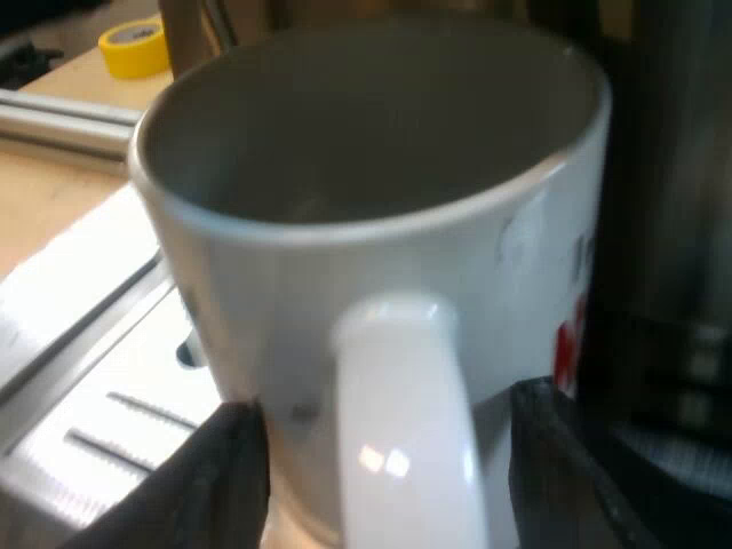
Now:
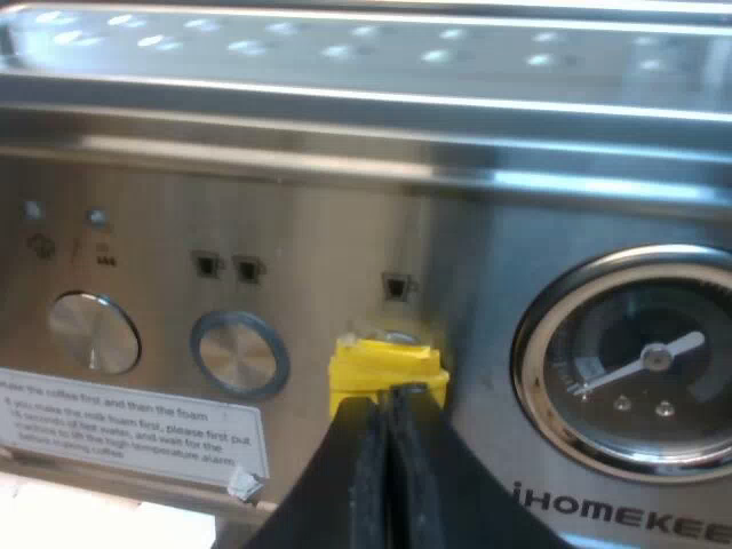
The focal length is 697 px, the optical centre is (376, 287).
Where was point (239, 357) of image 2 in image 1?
out of view
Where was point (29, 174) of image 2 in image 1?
out of view
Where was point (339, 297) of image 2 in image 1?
out of view
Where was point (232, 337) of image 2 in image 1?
out of view
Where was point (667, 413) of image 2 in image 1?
out of view
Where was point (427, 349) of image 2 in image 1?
out of view
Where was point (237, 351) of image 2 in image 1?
out of view
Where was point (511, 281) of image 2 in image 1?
out of view
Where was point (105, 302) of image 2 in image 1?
out of view
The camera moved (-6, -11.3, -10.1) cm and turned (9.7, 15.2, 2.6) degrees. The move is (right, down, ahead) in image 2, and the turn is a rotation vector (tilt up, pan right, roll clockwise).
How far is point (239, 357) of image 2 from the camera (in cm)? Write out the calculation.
In image 1: out of view, so can't triangulate
Estimated depth ≈ 13.6 cm
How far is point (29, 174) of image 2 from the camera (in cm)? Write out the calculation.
In image 1: out of view, so can't triangulate
Estimated depth ≈ 12.7 cm
